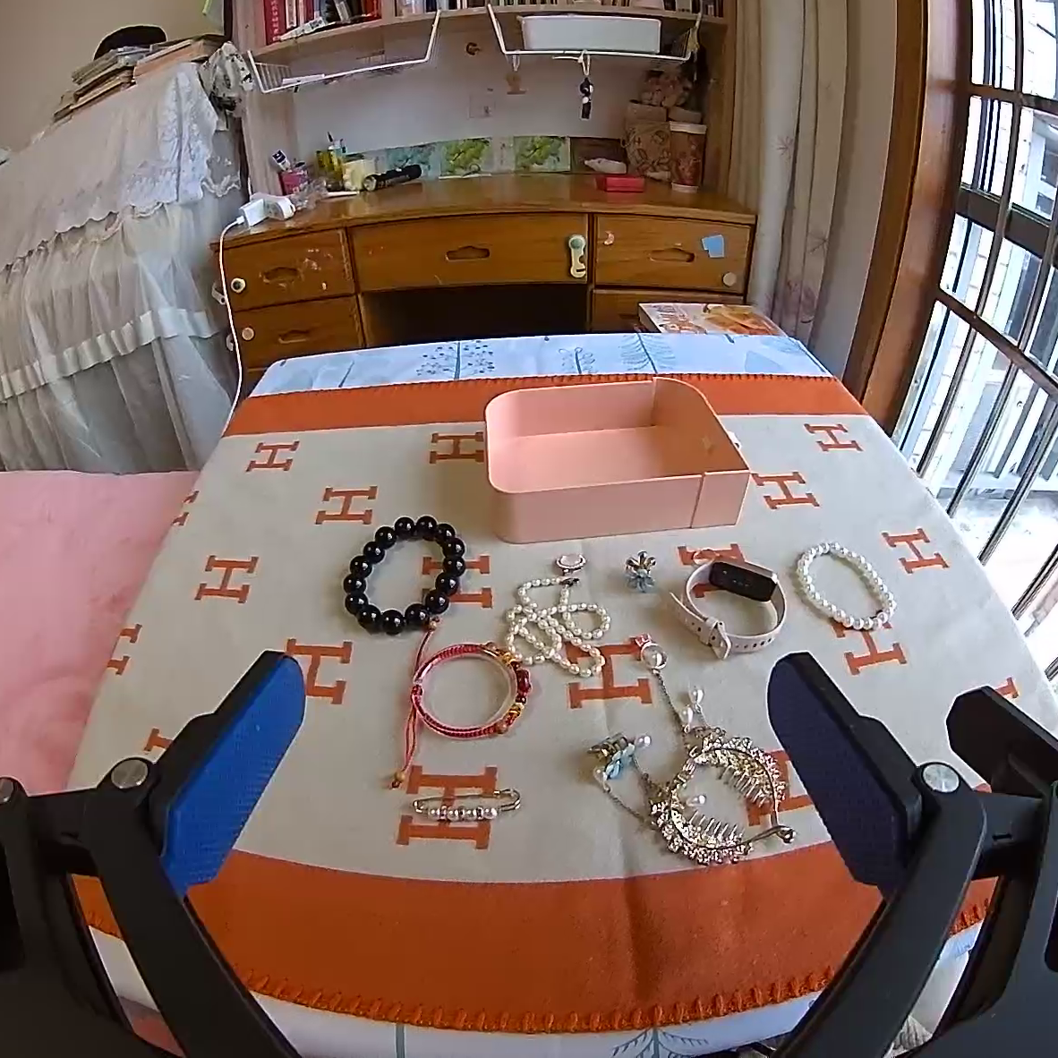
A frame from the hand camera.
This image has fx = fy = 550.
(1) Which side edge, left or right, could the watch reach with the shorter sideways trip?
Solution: Right.
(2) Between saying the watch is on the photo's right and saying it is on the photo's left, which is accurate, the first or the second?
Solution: The first.
